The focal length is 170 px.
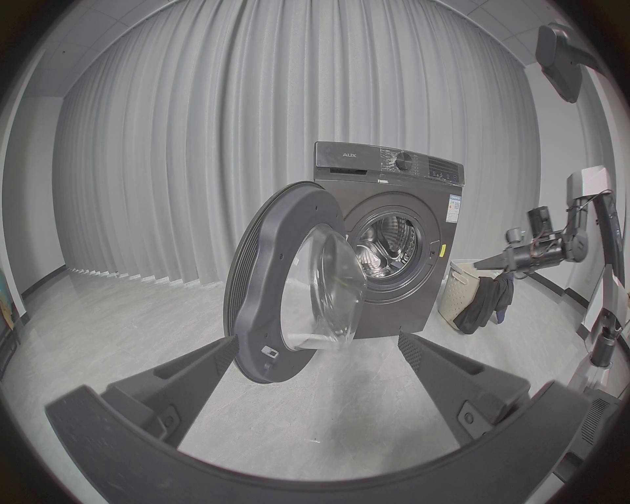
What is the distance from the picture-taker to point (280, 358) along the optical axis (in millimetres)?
274

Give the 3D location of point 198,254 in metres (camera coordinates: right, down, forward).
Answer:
(-0.844, 0.020, 1.092)

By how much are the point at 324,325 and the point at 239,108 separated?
3.984 ft

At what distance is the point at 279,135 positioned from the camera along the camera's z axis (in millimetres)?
898

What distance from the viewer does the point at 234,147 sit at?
896 mm

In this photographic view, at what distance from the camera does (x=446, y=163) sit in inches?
19.36

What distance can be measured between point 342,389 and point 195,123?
5.399 feet

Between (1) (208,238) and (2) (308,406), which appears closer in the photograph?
(2) (308,406)

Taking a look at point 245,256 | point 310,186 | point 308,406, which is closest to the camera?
point 245,256

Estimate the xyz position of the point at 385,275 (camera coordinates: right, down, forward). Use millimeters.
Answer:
(324, 108, 746)

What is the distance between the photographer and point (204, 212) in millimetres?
1043

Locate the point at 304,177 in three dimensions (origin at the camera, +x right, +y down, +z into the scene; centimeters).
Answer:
(-6.0, -44.7, 98.2)

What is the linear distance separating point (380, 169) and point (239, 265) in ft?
1.665

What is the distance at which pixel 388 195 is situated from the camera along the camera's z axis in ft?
1.771

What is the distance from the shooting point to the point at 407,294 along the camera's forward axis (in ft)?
2.224

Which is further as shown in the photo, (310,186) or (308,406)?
(308,406)

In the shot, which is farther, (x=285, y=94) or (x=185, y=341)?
(x=285, y=94)

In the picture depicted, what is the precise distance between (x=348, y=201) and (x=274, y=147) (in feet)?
2.244

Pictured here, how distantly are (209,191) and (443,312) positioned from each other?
5.496 feet

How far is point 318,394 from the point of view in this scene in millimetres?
520

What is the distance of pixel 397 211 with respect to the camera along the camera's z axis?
0.561 metres

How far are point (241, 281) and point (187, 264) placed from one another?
1.292 metres

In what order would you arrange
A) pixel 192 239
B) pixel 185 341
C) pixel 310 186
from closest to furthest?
pixel 310 186, pixel 185 341, pixel 192 239
